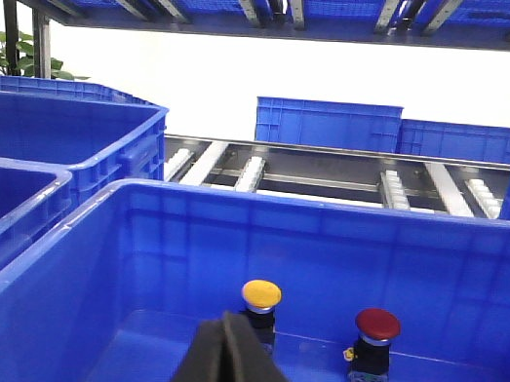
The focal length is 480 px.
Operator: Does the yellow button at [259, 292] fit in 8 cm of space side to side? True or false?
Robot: true
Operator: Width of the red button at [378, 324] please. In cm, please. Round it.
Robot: 4
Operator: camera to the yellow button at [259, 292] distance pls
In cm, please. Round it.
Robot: 44
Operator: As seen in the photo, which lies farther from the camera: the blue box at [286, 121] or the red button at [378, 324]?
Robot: blue box
